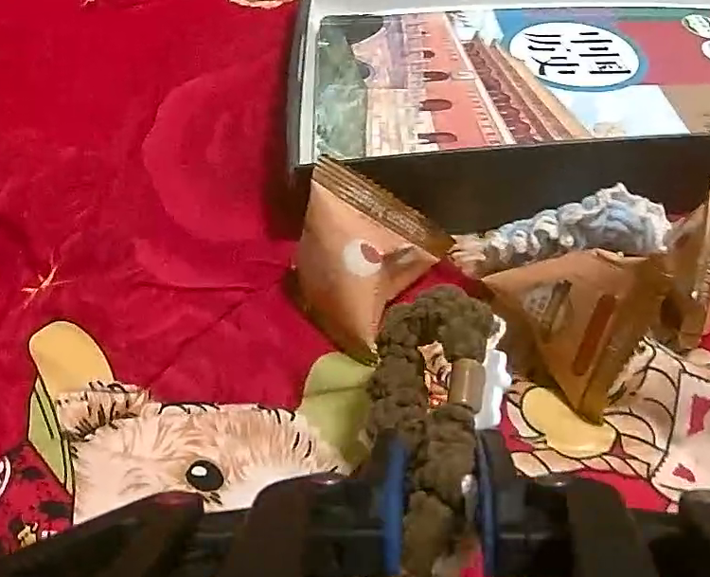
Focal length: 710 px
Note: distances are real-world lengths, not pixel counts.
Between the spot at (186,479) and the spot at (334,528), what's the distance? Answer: 0.125m
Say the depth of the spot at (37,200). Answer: 0.300m
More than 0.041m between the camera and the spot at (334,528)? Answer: Yep
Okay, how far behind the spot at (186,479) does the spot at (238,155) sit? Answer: 0.111m
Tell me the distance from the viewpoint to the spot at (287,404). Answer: 0.232m
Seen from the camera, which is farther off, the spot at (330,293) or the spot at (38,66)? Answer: The spot at (38,66)
